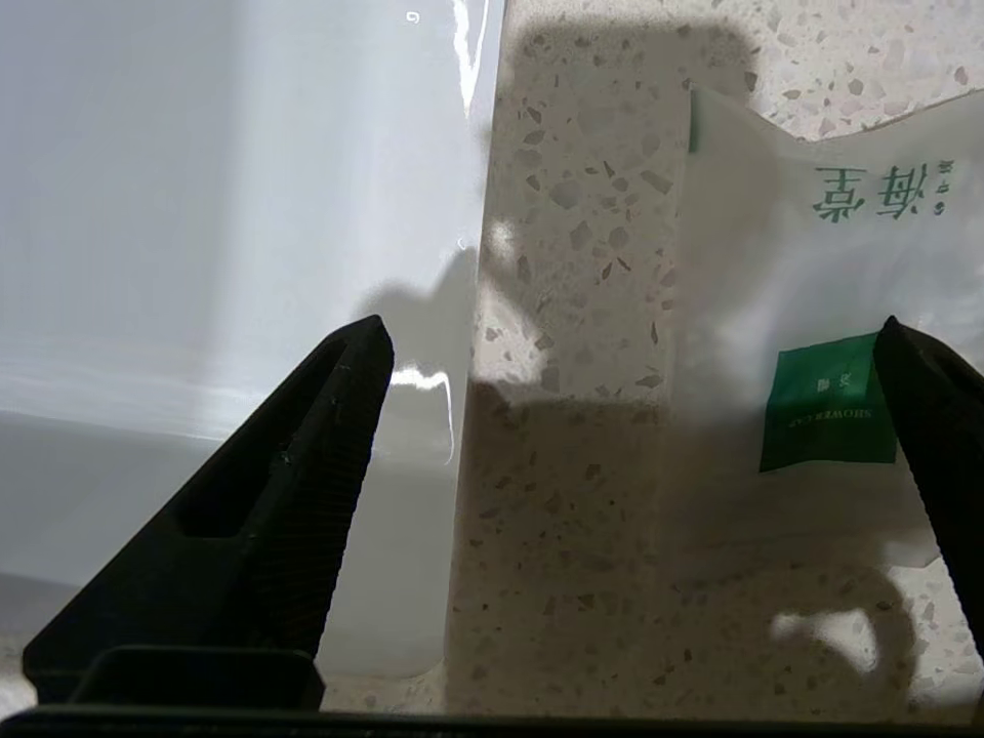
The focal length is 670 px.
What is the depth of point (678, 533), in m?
0.144
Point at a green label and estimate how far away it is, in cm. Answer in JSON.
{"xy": [828, 416], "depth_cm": 13.1}
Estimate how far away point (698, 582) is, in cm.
14.9
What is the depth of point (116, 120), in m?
0.255
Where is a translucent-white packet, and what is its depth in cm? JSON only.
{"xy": [847, 232], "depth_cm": 12.4}
